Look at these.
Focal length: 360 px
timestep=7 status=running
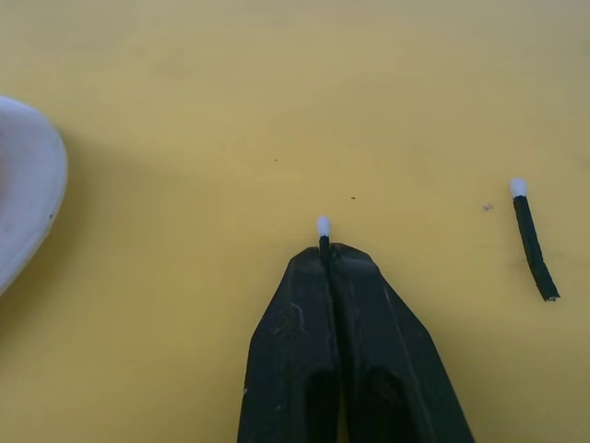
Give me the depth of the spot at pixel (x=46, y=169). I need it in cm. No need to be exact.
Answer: 10
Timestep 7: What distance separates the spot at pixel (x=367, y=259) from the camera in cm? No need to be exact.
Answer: 9
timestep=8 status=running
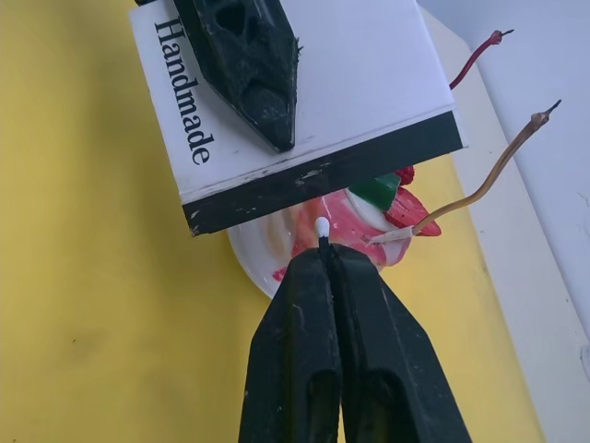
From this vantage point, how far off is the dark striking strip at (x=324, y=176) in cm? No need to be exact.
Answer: 11
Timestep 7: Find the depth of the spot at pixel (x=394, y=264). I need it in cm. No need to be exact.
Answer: 9
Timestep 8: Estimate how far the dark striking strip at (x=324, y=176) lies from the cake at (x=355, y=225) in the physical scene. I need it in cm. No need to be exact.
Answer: 8
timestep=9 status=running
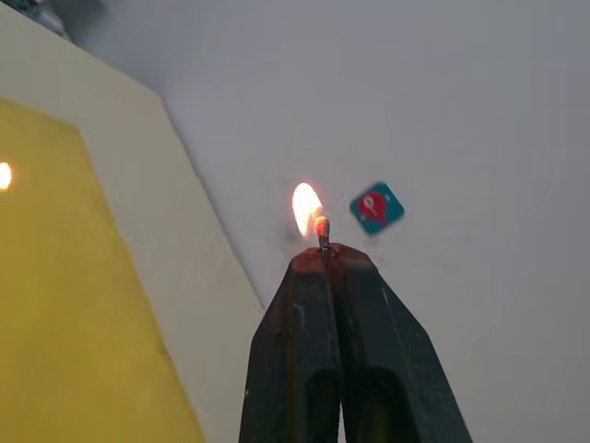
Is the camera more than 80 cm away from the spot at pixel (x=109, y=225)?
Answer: no
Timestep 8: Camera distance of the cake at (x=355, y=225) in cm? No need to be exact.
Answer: 18
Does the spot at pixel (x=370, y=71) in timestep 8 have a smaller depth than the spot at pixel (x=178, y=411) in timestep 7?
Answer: no
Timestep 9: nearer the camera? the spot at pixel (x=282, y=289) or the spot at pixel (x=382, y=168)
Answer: spot at pixel (x=282, y=289)
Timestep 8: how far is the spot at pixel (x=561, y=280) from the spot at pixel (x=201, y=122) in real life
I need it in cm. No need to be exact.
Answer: 62
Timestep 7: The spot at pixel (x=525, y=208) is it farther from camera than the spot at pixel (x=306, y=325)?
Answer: yes
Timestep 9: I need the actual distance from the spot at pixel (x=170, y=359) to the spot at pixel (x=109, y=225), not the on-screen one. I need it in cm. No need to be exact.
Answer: 18
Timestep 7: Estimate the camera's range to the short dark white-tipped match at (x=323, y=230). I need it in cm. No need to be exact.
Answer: 10
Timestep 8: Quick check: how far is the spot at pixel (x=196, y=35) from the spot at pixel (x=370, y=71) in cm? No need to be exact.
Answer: 5
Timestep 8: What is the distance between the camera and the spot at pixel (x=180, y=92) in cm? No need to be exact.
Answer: 11
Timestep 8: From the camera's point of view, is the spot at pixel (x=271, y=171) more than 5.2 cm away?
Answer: yes
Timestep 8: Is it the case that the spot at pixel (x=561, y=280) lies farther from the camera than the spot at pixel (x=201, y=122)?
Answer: yes
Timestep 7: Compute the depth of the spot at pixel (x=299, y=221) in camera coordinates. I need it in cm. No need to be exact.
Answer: 11
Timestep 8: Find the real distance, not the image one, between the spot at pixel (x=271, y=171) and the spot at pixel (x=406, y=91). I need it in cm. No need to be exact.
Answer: 5
